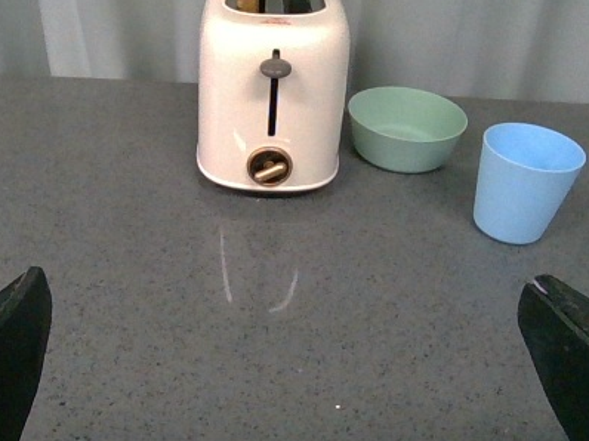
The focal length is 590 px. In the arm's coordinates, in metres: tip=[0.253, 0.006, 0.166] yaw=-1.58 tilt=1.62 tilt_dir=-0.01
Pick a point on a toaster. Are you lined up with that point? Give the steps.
Toaster: pixel (273, 64)
Going straight down, the gripper lands: below the image
Gap right in the image ≈ 0.030 m
Gap up in the image ≈ 0.365 m
Image right, in the arm's axes = (cos(yaw), sin(yaw)) = (cos(-1.58), sin(-1.58)) = (-0.009, -1.000)
Image up, in the arm's axes = (-sin(yaw), cos(yaw)) = (1.000, -0.009)
Move = gap right · image right + gap up · image up = 0.030 · (-0.009, -1.000) + 0.365 · (1.000, -0.009) = (0.365, -0.033) m
Goal = tip + move = (0.253, 0.006) + (0.365, -0.033) = (0.618, -0.027) m
Distance to move = √(0.365² + (-0.033)²) = 0.366 m
Lined up (within 0.02 m)? 0.366 ≥ 0.02, so no
